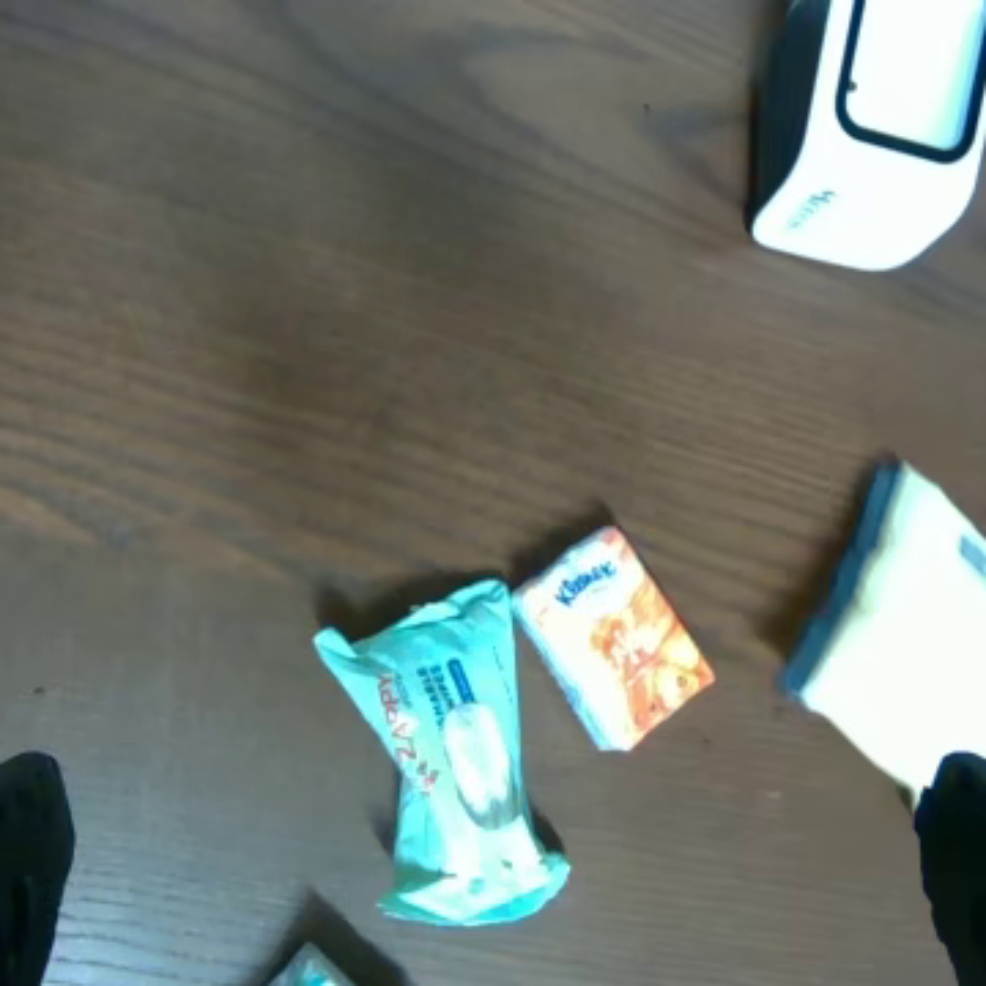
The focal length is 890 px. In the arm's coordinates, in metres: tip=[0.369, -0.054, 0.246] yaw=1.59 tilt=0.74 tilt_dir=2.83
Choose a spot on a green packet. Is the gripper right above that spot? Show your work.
Green packet: at (428, 675)
Going straight down, the gripper lands at: (286, 733)
Error right in the picture ≈ 0.045 m
Error up in the picture ≈ 0.021 m
Picture right, in the arm's axes = (cos(yaw), sin(yaw)) = (cos(1.59), sin(1.59)) = (-0.019, 1.000)
Picture up, in the arm's axes = (-sin(yaw), cos(yaw)) = (-1.000, -0.019)
Move = error right * picture right + error up * picture up = 0.045 * (-0.019, 1.000) + 0.021 * (-1.000, -0.019) = (-0.022, 0.045) m
New position = tip + move = (0.369, -0.054) + (-0.022, 0.045) = (0.347, -0.009) m
Length of the move = sqrt((-0.022)^2 + 0.045^2) = 0.050 m
Lined up (within 0.02 m)? 0.050 >= 0.02, so no
